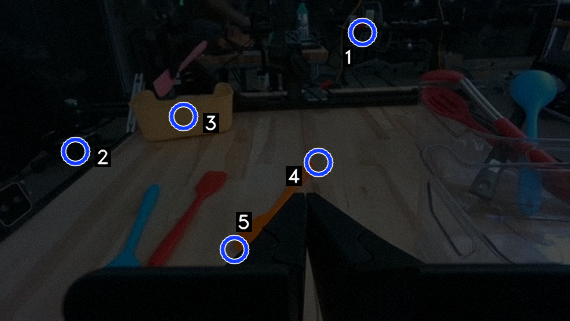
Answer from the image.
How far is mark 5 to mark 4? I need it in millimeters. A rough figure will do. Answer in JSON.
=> {"value_mm": 221}
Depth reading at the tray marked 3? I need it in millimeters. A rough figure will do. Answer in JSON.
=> {"value_mm": 577}
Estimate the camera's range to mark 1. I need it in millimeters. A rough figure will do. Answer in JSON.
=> {"value_mm": 3677}
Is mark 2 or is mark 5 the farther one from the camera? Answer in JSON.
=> {"value": "mark 2"}
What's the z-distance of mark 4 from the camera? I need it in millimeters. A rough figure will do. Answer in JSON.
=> {"value_mm": 482}
